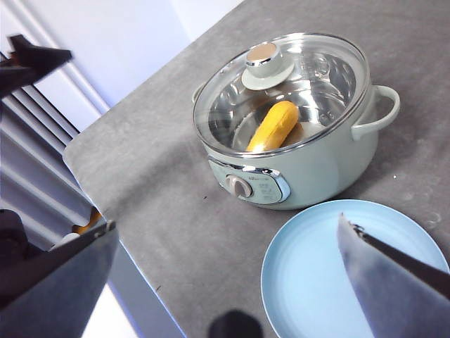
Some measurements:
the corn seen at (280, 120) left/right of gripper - Right
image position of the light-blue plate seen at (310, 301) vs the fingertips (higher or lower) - Lower
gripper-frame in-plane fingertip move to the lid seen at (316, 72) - 0.129 m to the right and 0.034 m up
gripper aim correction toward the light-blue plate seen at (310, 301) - 0.094 m to the right and 0.207 m down
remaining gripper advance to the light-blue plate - 0.175 m
